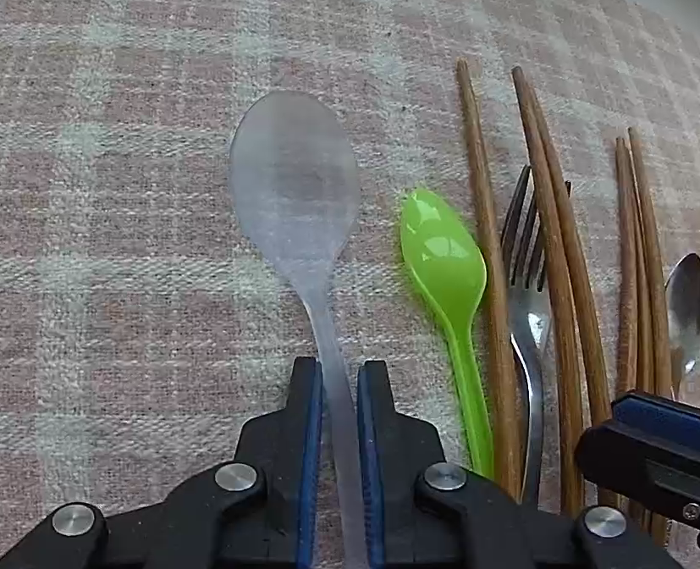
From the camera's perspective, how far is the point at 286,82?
0.502 ft

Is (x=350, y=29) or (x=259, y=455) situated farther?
(x=350, y=29)

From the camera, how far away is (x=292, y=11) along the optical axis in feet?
0.54

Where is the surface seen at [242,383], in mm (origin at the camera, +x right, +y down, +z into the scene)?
(-26, 24, 124)

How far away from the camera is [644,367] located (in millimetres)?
170

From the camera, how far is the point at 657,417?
0.438 feet

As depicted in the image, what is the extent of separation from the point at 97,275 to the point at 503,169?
135mm

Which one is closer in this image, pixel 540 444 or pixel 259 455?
pixel 259 455

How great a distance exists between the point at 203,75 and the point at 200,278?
0.06 meters

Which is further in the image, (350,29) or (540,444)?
(350,29)

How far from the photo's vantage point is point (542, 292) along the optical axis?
6.45 inches

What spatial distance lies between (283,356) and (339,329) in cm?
1.7

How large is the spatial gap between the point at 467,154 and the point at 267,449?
123 millimetres

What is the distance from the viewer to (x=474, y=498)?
75 millimetres

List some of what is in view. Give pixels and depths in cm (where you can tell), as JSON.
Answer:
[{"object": "fork", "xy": [525, 251], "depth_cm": 16.4}, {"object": "green spoon", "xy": [439, 251], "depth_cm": 14.6}, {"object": "clear plastic spoon", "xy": [295, 191]}, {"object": "pink checked cloth", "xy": [75, 131], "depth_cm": 12.4}]

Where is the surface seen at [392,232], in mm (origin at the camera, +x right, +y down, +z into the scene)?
(12, -15, 151)

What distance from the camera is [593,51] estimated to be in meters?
0.23

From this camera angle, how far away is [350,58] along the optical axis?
6.52 inches
